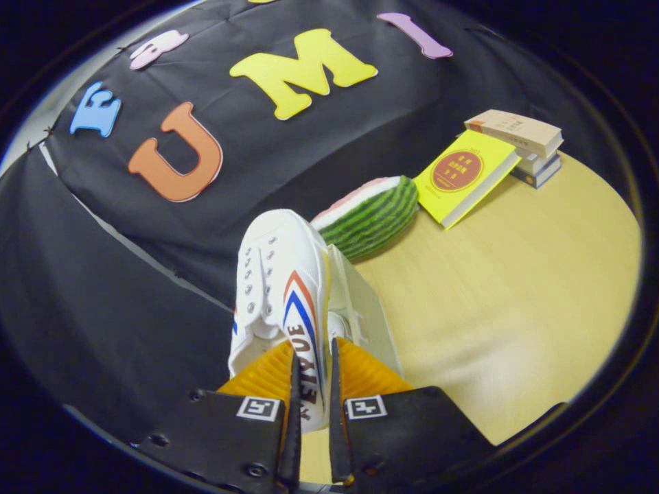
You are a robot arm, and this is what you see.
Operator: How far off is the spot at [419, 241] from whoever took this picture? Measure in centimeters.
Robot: 46.1
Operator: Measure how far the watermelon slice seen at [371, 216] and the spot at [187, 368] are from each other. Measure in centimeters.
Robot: 85.3
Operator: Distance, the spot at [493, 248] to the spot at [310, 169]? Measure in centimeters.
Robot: 54.9
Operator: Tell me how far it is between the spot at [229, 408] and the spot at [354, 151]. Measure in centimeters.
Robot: 71.0
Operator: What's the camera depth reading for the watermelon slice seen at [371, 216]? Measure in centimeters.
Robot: 42.9
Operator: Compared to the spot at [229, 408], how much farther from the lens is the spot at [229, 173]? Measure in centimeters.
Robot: 56.8
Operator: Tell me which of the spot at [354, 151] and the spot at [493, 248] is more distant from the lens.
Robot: spot at [354, 151]
